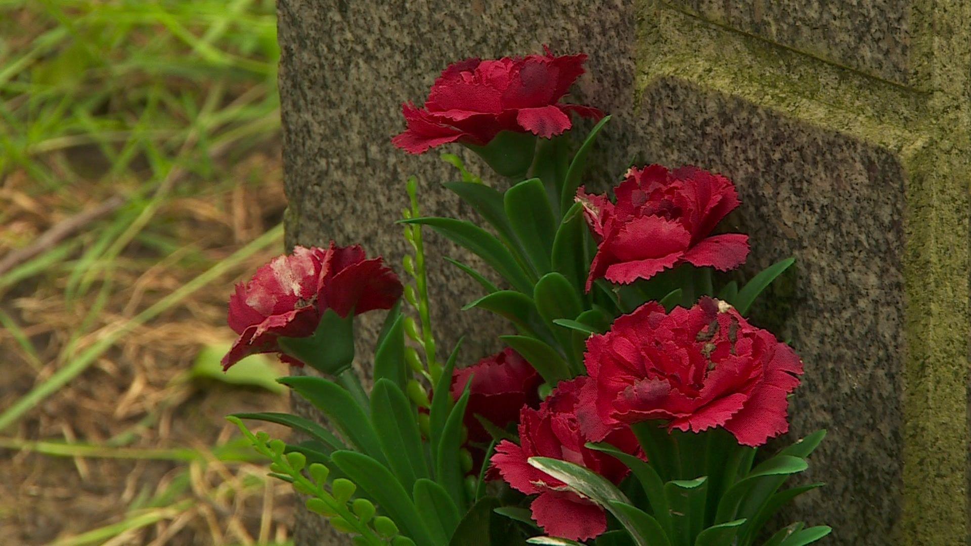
Q1. Along the viewing direction, how far away is the pointed green leaf at column 481, row 247? Use centimeters.
A1. Somewhere near 68 centimetres.

Q2. How big is the red carnation at column 689, row 373 along its longest side? Use centimeters.
A2. Maybe 7 centimetres.

Q3. What's the 3D distance the flower petal at column 568, row 516 to the pointed green leaf at column 481, row 247? Use centimeters.
A3. roughly 12 centimetres

